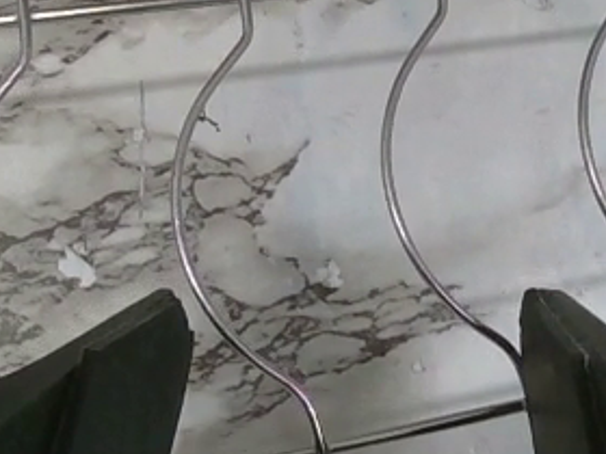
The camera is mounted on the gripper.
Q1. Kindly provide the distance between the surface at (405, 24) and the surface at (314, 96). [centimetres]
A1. 3

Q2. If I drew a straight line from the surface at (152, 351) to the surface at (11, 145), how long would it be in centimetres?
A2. 8

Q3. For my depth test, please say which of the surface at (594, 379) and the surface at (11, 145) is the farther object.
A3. surface at (11, 145)

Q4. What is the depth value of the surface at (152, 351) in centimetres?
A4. 13

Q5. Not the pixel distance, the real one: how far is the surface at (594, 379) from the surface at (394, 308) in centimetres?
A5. 10

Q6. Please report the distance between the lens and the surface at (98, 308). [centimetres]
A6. 19

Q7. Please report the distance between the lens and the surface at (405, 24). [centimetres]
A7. 21

